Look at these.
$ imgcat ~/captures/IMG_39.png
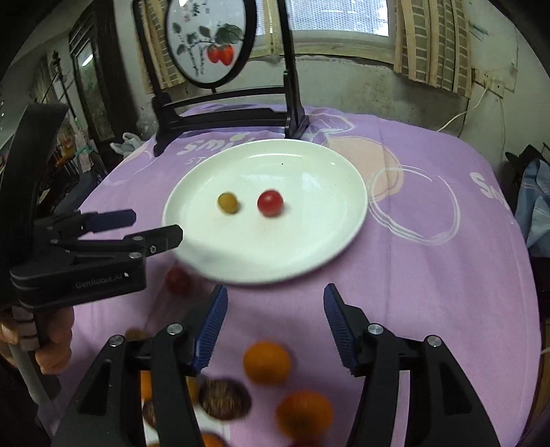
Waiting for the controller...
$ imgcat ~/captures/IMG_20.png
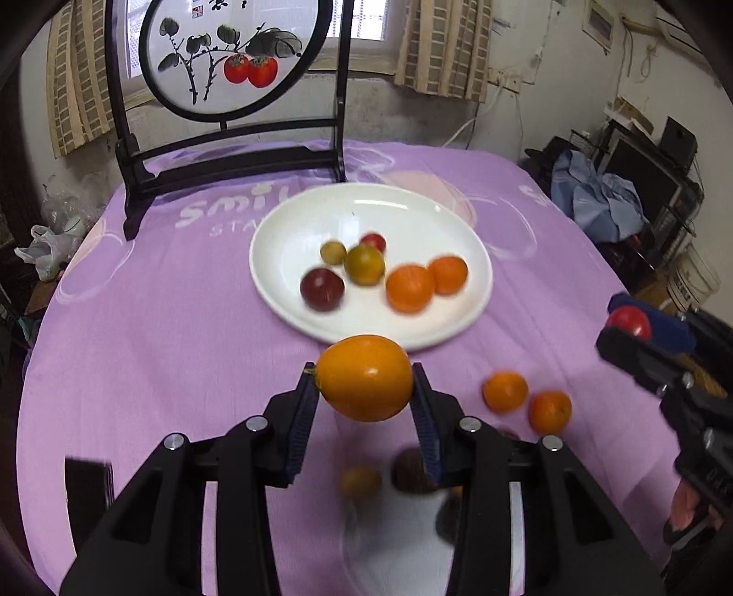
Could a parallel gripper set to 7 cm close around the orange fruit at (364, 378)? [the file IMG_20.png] yep
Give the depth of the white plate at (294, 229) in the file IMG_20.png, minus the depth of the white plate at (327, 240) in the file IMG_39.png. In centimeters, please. 10.3
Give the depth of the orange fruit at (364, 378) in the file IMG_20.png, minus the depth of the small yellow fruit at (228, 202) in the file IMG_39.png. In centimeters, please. -15.9
